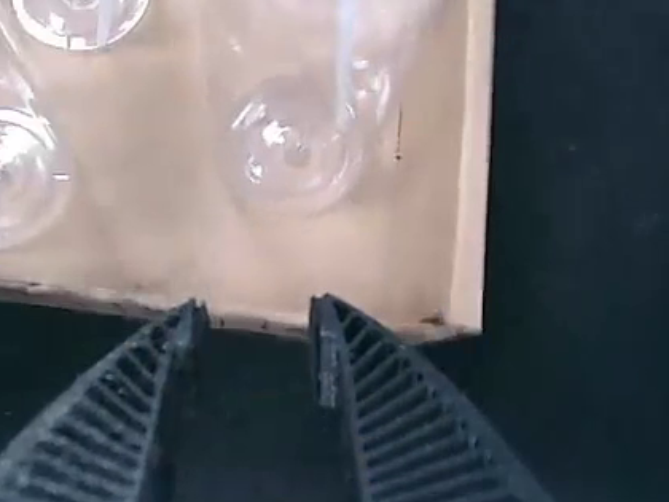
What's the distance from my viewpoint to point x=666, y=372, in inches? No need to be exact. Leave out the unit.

8

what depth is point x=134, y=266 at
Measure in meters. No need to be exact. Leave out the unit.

0.19

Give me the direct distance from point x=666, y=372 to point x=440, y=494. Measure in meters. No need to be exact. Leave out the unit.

0.13

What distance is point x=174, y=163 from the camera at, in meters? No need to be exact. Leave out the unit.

0.19

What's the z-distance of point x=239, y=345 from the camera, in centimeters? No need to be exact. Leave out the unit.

18

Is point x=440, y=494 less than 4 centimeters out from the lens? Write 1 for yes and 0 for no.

0

